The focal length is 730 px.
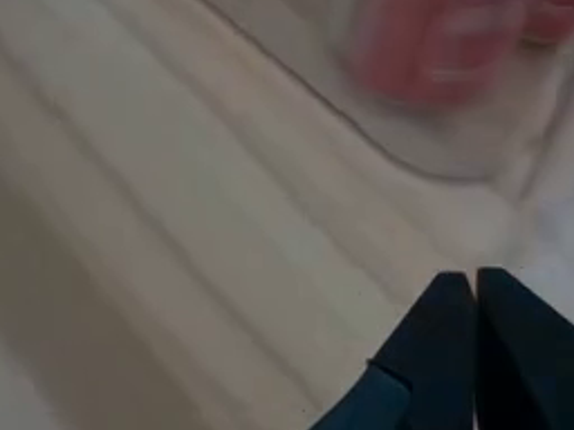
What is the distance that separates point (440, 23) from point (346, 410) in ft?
0.562

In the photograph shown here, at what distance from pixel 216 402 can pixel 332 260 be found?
5.2cm

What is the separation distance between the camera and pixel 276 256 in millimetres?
213

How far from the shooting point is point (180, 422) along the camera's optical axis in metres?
0.185

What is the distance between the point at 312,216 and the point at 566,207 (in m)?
0.086

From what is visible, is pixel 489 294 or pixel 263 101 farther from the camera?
pixel 263 101

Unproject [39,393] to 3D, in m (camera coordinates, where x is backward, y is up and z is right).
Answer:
(-0.187, -0.042, -0.058)

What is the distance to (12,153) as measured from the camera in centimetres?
22.5

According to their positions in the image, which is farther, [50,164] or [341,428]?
[50,164]

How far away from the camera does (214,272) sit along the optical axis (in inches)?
8.23

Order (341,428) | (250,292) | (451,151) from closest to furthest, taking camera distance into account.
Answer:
(341,428)
(250,292)
(451,151)

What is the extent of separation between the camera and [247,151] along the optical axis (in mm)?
233

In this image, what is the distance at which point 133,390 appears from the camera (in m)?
0.189

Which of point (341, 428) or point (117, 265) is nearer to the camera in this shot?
point (341, 428)

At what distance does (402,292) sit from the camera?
21.0 cm

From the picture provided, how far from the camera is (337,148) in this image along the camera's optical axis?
23.8 cm

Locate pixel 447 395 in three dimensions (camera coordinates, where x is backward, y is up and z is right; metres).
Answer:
(-0.067, -0.017, 0.015)

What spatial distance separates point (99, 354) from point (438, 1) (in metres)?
0.134

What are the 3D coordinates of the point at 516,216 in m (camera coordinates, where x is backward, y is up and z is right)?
(-0.229, -0.001, 0.075)

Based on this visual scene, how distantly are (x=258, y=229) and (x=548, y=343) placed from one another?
0.146m

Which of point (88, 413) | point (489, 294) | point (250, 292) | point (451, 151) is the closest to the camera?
point (489, 294)

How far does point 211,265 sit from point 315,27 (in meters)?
0.107

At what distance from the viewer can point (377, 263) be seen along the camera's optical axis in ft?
0.705
